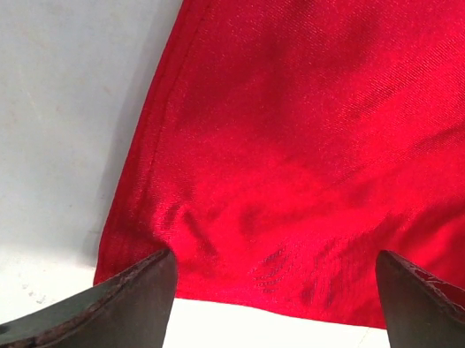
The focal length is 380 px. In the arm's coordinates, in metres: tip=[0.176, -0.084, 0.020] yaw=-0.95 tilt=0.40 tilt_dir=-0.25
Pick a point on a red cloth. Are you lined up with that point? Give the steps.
Red cloth: pixel (423, 128)
Going straight down, the gripper lands at: (263, 236)
Gap right in the image ≈ 0.069 m
Gap up in the image ≈ 0.039 m
Image right, in the arm's axes = (cos(yaw), sin(yaw)) = (cos(-0.95), sin(-0.95)) = (0.582, -0.813)
Image up, in the arm's axes = (-sin(yaw), cos(yaw)) = (0.813, 0.582)
Move = gap right * image right + gap up * image up = 0.069 * (0.582, -0.813) + 0.039 * (0.813, 0.582) = (0.072, -0.033) m
Target = tip + move = (0.176, -0.084) + (0.072, -0.033) = (0.248, -0.117) m
Length of the move = sqrt(0.072^2 + (-0.033)^2) = 0.079 m
Lined up (within 0.02 m)? 0.079 >= 0.02, so no
